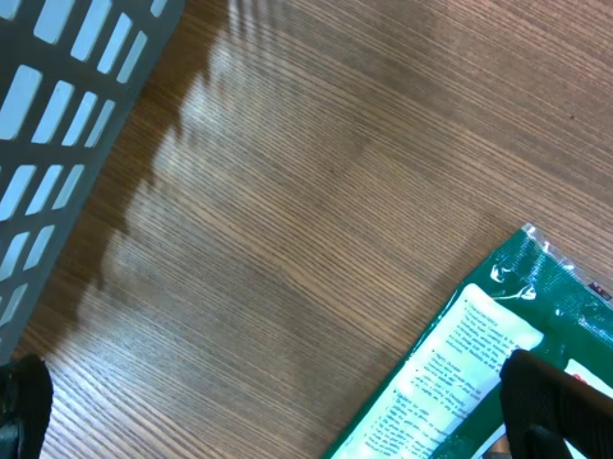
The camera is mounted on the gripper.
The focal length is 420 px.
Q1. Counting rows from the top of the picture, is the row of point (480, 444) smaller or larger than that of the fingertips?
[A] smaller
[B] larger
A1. B

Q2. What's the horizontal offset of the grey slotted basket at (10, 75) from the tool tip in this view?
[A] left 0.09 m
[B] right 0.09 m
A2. A

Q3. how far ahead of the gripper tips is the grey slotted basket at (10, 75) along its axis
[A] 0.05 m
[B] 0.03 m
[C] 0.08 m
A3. C

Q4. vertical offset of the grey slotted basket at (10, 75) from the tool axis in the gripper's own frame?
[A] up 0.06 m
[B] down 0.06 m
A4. A

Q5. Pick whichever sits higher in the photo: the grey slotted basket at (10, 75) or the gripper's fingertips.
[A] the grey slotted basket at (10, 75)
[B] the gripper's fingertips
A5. A

